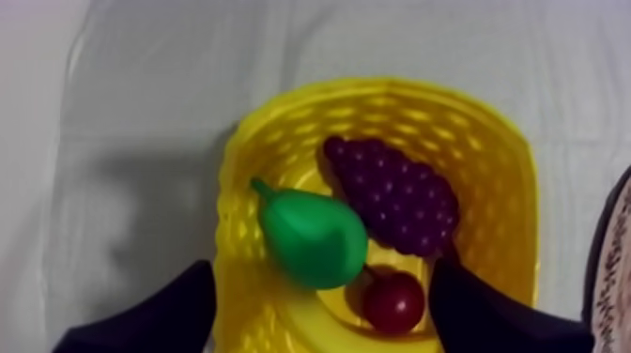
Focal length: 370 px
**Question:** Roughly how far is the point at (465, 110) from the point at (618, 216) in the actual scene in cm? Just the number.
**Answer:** 24.4

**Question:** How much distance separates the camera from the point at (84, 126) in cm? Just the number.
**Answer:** 35.9

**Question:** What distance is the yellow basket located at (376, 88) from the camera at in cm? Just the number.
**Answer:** 23.5

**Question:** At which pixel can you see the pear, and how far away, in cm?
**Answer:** (315, 239), 23.7 cm

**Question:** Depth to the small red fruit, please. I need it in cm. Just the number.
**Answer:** 24.4

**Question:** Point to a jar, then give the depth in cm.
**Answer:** no jar in view

